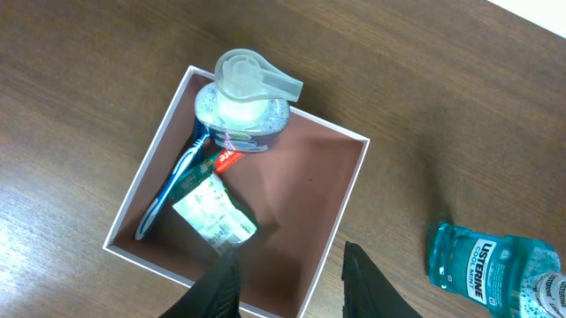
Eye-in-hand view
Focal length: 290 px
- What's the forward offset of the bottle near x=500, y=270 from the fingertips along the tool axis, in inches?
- 4.4 in
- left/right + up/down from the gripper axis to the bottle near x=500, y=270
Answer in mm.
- 189 mm to the right, 119 mm down
